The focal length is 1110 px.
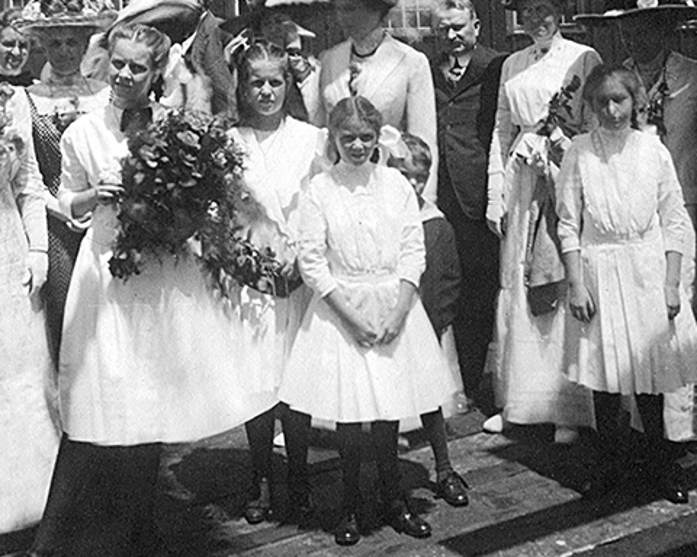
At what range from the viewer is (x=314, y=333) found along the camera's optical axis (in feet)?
14.4

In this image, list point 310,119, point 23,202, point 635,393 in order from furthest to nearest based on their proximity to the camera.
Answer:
point 310,119
point 635,393
point 23,202

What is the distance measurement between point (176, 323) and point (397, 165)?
139 cm

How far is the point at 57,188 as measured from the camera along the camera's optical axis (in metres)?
4.85

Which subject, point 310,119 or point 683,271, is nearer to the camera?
point 683,271

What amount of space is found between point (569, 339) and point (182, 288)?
200 cm

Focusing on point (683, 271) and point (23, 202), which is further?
point (683, 271)

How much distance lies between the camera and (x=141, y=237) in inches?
157

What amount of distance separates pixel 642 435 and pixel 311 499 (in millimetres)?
1636

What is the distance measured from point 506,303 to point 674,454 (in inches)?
44.6

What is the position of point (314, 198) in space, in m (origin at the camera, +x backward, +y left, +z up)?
(-4.47, 0.14, 0.33)

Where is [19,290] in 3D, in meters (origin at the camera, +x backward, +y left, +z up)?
(-4.13, 1.25, -0.04)

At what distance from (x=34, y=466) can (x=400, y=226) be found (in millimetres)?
1708

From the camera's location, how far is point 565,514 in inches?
188

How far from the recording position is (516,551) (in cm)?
438

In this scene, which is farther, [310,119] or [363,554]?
[310,119]

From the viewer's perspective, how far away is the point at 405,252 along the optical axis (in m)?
4.45

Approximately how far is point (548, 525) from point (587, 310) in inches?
38.0

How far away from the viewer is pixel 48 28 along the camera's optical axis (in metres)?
5.13

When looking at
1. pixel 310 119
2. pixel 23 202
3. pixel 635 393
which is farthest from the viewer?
pixel 310 119

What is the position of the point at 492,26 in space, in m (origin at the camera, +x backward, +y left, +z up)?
(-18.34, -2.37, 4.17)

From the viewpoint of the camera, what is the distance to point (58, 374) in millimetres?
4188

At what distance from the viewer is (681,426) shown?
5.18m
